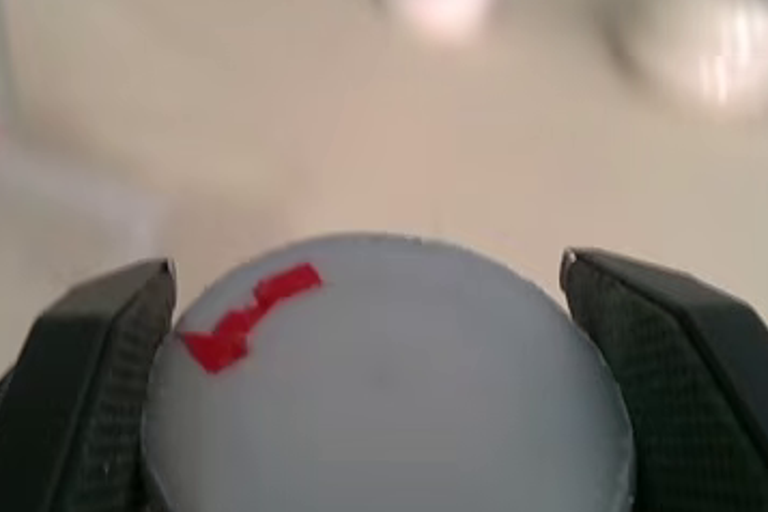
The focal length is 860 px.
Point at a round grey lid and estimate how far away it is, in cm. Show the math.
Pixel: (388, 442)
Endpoints: (147, 462), (631, 462)
Size in the image = 631 - 147 = 484 px
Actual size ≈ 4.4 cm
Distance from the camera = focal length × actual size / size in the image = 860 × 4.4 / 484 = 7.8 cm
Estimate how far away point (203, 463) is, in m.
0.077
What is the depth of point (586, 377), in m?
0.083
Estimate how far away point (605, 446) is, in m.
0.077
